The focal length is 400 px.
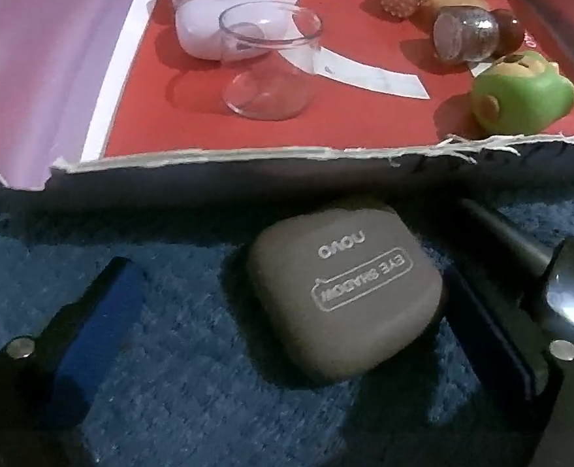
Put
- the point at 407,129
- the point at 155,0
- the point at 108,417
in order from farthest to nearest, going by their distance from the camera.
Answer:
the point at 155,0 → the point at 407,129 → the point at 108,417

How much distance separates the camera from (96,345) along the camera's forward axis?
8.7 cm

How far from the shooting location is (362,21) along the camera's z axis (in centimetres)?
19.8

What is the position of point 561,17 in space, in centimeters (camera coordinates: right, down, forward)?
(19.9, -14.2, 20.7)

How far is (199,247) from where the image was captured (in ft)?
0.414

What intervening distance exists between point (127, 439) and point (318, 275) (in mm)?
72

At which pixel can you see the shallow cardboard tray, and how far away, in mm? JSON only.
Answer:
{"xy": [32, 50], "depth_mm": 124}

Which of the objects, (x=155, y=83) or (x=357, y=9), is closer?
(x=155, y=83)

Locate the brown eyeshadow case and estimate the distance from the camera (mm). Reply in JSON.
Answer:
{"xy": [346, 299], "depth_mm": 103}

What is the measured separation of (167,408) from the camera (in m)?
0.102

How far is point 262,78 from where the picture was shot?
0.544 feet

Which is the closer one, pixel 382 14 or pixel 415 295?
pixel 415 295

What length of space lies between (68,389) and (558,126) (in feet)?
0.721

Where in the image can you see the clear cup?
(271,57)

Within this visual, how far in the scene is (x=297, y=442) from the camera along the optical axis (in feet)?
0.330

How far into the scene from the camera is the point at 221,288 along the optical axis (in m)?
0.121

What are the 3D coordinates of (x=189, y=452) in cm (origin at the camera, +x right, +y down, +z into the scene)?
(-2.6, 6.1, 9.7)

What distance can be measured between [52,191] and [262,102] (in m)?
0.091

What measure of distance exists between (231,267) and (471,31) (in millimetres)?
160

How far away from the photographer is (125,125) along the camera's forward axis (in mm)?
146
